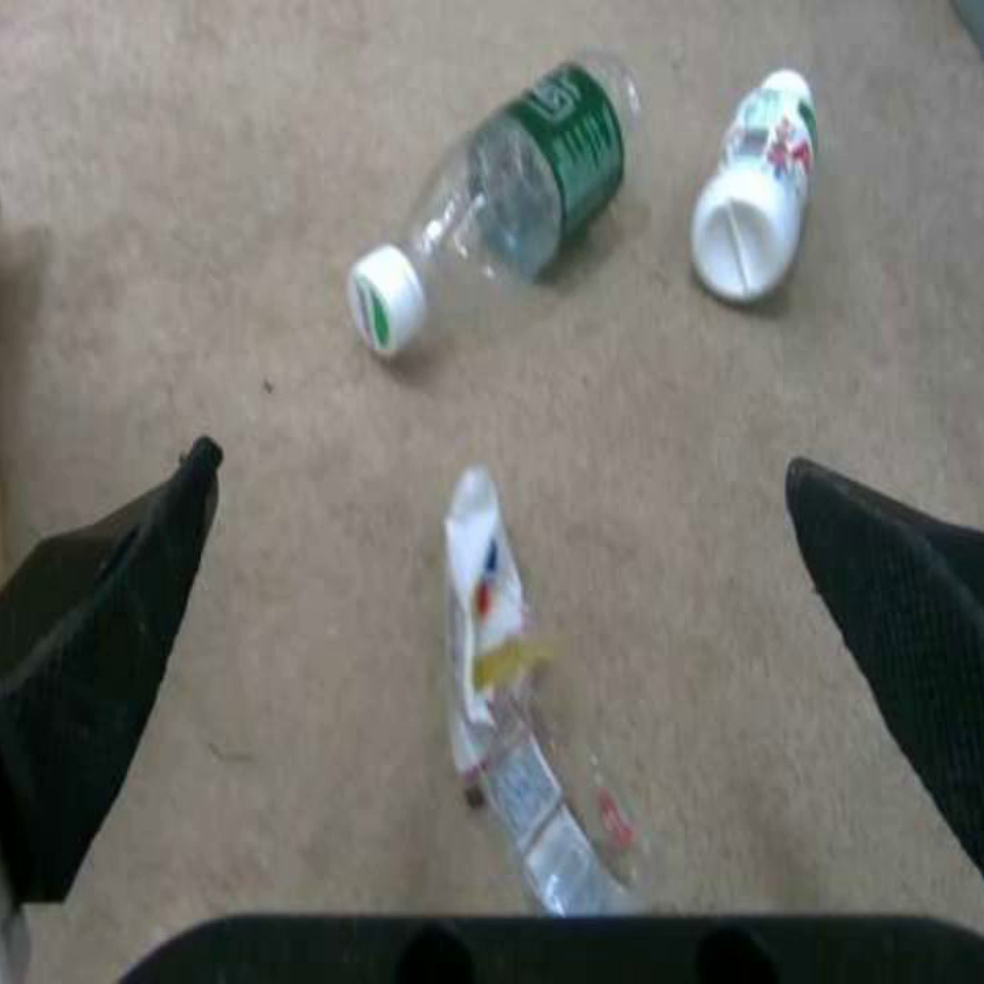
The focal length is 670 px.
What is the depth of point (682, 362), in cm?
28.7
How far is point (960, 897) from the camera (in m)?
0.189
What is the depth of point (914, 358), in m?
0.299
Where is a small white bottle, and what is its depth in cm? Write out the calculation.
Position in the image: (749, 216)
Opposite edges: (728, 300), (785, 69)
Apparent size = √((785 − 728)² + (300 − 69)²) = 238 px
Physical size ≈ 11.1 cm
Distance from the camera = focal length × physical size / apparent size = 670 × 11.1 / 238 = 31.2 cm
